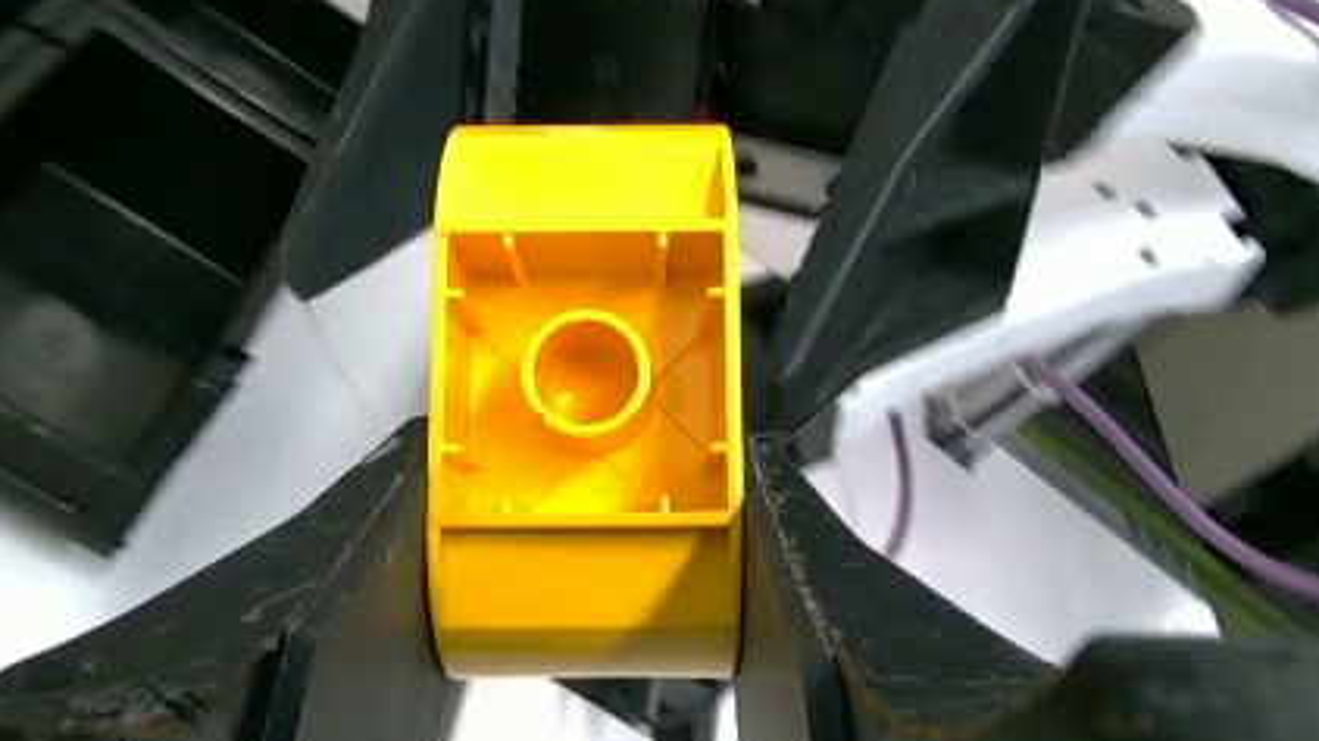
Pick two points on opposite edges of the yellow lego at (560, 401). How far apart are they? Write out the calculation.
Physical span: about 3.1 cm
Edges: (432, 401), (739, 401)
Span in the image = 739 - 432 = 307 px
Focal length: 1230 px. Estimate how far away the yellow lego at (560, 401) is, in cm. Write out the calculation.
Depth = focal length * physical span / span in the image = 1230 * 3.1 / 307 = 12.4 cm
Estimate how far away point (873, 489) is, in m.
0.77
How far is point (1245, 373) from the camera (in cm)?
354.8
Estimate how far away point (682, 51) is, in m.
0.24
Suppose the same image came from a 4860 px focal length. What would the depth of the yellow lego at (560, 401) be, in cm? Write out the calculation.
Depth = focal length * physical span / span in the image = 4860 * 3.1 / 307 = 49.1 cm
